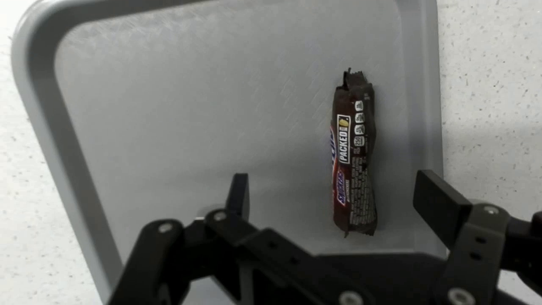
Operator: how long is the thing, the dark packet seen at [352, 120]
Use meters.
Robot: 0.125 metres
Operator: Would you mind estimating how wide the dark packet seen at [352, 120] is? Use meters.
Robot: 0.030 metres
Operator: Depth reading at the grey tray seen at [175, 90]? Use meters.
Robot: 0.241 metres
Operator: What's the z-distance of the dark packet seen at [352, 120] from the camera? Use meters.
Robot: 0.221 metres
